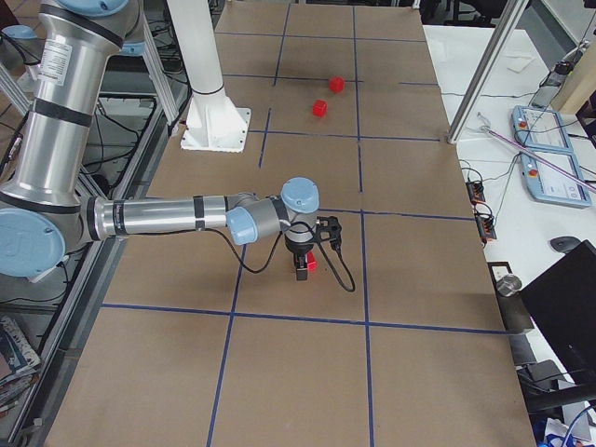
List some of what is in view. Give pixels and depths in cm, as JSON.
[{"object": "red block", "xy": [319, 107], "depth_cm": 151.8}, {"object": "black computer mouse", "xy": [563, 244], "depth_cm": 125.7}, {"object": "aluminium frame post", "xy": [512, 16], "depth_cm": 101.8}, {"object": "red block far left side", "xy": [336, 83], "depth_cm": 162.0}, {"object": "metal cup", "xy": [507, 285], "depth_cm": 108.6}, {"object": "stack of magazines", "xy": [20, 364], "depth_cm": 152.8}]
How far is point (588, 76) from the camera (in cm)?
156.0
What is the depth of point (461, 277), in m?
1.09
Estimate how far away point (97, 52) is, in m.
0.55
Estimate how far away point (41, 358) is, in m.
1.61
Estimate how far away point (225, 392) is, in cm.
90.5
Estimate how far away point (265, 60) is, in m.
1.80
